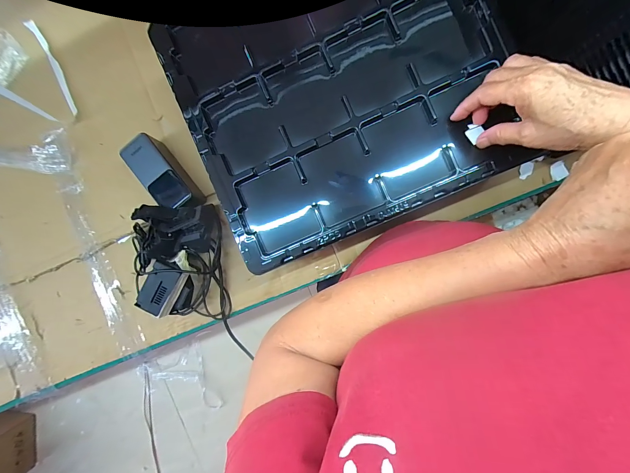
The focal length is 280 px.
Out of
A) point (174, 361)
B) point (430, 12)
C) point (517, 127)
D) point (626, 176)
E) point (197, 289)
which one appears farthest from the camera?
point (174, 361)

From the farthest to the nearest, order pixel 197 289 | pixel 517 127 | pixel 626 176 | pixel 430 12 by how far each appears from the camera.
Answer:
pixel 197 289 → pixel 430 12 → pixel 517 127 → pixel 626 176

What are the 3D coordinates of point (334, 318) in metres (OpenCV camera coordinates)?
(0.015, 0.063, 0.217)

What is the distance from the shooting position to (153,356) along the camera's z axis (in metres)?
1.203

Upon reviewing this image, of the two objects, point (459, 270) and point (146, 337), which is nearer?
point (459, 270)

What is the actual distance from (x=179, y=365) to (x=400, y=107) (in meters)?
1.354

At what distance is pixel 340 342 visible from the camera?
21.2 centimetres

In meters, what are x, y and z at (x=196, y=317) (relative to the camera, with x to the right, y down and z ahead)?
(-0.203, 0.138, 0.483)

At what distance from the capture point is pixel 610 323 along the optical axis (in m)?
0.130

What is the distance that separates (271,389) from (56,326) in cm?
54.5

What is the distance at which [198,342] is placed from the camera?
1236mm

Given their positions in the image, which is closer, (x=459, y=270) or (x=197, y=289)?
(x=459, y=270)

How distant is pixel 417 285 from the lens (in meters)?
0.204

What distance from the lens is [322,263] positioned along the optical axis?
0.469 m

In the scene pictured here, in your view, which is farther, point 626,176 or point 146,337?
point 146,337

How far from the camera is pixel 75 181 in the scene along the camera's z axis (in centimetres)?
48.1

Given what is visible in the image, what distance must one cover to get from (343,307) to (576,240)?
0.486ft

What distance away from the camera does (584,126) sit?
22.5 cm

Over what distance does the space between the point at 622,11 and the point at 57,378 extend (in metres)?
0.943

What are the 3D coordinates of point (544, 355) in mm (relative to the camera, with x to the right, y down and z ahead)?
(107, 55, 131)

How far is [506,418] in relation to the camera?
4.62 inches

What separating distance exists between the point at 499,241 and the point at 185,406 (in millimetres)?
1558

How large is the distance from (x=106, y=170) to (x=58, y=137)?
3.76 inches
